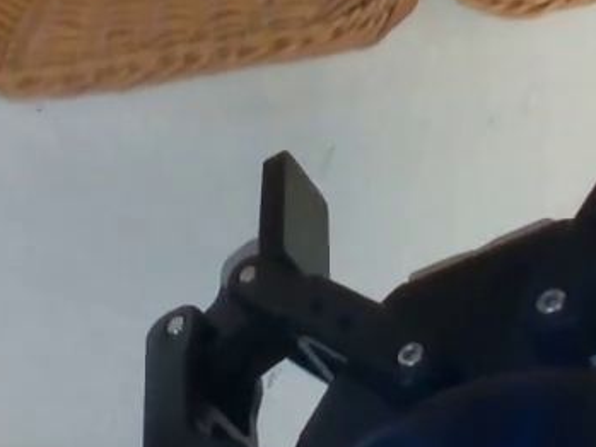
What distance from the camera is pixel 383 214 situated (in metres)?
0.539

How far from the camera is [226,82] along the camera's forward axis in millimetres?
487

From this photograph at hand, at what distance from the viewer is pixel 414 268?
56.4cm

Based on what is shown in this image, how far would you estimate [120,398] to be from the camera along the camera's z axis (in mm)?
642

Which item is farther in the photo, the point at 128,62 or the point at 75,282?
the point at 75,282

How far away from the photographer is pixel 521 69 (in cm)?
47.9

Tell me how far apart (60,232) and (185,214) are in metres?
0.067

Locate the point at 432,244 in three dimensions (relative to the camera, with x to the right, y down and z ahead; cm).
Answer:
(7.2, 1.1, 55.3)

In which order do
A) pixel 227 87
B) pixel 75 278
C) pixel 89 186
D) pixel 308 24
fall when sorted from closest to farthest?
pixel 308 24, pixel 227 87, pixel 89 186, pixel 75 278

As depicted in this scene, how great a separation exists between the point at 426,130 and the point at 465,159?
2.7 cm

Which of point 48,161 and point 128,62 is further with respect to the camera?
point 48,161

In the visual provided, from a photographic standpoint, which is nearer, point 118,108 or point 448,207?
point 118,108

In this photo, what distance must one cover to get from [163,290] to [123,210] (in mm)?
60

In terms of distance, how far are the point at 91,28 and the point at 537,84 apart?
20.5 centimetres

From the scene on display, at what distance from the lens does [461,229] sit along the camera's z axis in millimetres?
545

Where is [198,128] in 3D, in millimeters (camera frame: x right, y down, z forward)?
(-48, -46, 505)

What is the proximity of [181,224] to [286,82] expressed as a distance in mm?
105

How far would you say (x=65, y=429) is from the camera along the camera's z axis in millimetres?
662

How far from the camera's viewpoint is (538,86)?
0.485m

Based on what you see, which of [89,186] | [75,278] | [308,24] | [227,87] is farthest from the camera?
[75,278]

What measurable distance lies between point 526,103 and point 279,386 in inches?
9.53

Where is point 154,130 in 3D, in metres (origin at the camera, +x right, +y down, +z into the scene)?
(-0.069, -0.045, 0.506)

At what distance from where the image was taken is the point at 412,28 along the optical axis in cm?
46.6
